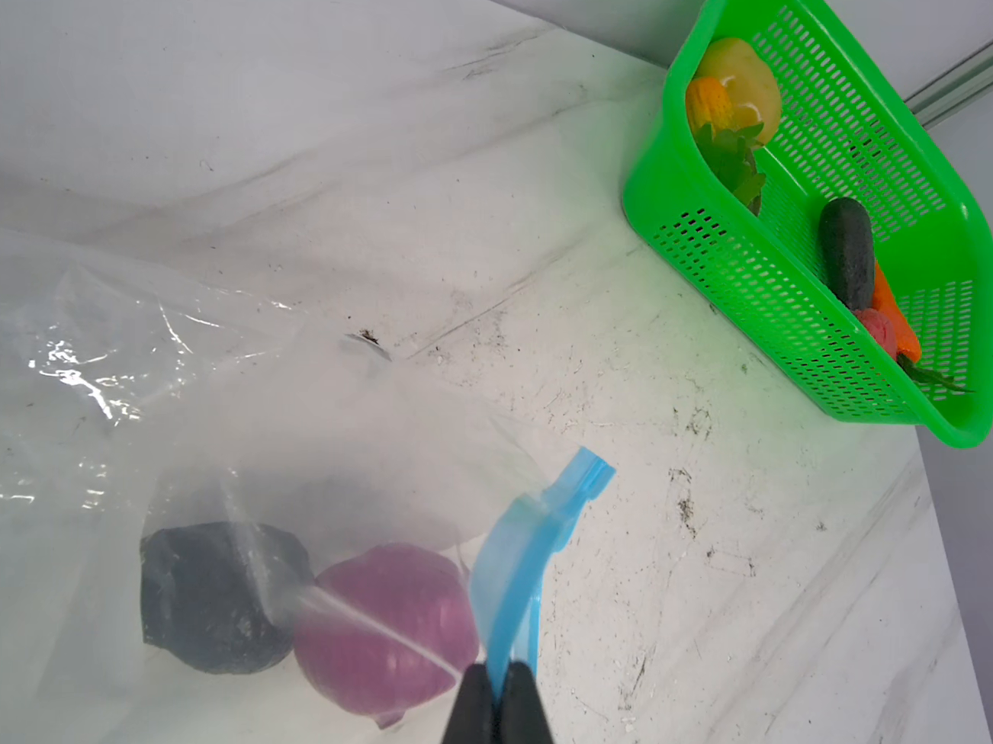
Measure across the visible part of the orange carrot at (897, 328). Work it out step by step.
Real size ≈ 8.1 cm
Edge pixels: (874, 284), (914, 360)
Size in the image = √((914 - 874)² + (360 - 284)²) = 86 px
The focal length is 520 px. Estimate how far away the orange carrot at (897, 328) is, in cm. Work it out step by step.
Distance from the camera = focal length · real size / size in the image = 520 · 8.1 / 86 = 49.0 cm
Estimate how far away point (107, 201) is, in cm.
25.8
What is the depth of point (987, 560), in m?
0.547
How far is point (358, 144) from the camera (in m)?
0.325
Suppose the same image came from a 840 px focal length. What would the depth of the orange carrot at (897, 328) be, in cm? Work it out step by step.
Distance from the camera = focal length · real size / size in the image = 840 · 8.1 / 86 = 79.1 cm
